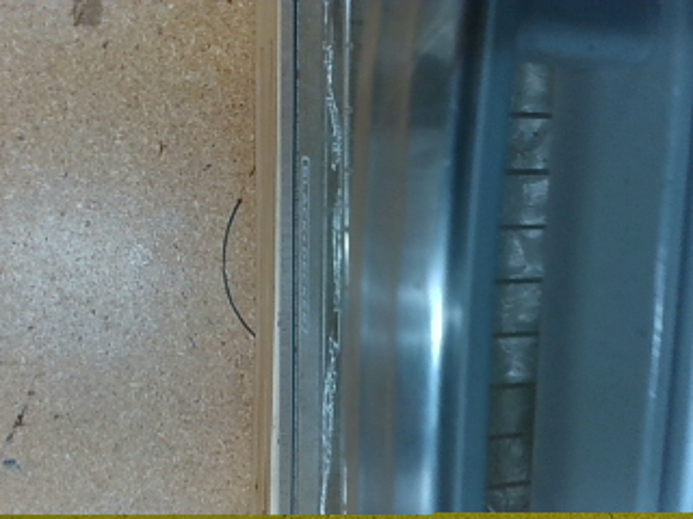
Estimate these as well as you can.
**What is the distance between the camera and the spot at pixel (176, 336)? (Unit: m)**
About 0.326 m.

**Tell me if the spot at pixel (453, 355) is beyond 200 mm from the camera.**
No.

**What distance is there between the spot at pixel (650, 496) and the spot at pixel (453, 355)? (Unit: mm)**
About 54 mm.

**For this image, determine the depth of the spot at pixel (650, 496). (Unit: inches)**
About 4.3 in.

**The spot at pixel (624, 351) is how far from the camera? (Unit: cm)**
About 10.9 cm.

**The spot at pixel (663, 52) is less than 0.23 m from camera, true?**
Yes.

